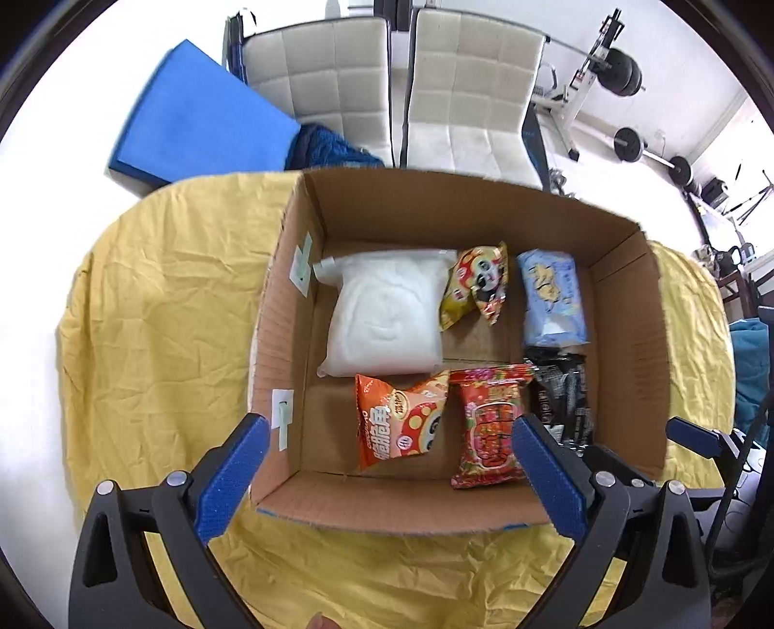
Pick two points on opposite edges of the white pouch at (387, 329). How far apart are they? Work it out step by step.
Actual size ~ 10.5 cm
Edge pixels: (384, 251), (389, 374)
Size in the image = sqrt((389 - 384)**2 + (374 - 251)**2) = 123 px
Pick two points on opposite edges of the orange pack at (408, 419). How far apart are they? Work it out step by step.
Actual size ~ 6.2 cm
Edge pixels: (359, 422), (439, 418)
Size in the image = sqrt((439 - 359)**2 + (422 - 418)**2) = 80 px
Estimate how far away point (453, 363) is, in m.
0.283
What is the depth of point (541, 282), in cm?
25.6
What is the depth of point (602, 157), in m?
1.406
